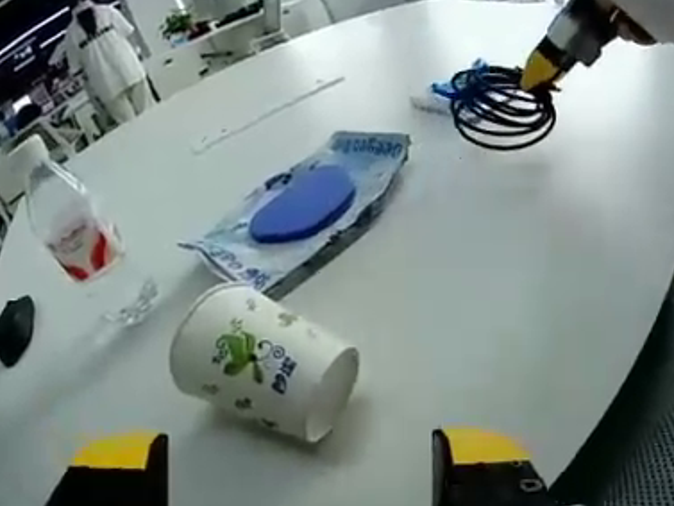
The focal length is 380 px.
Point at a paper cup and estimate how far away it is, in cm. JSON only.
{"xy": [263, 363], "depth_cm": 16.9}
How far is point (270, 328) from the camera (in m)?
0.182
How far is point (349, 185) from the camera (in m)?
0.329
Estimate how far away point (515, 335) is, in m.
0.192
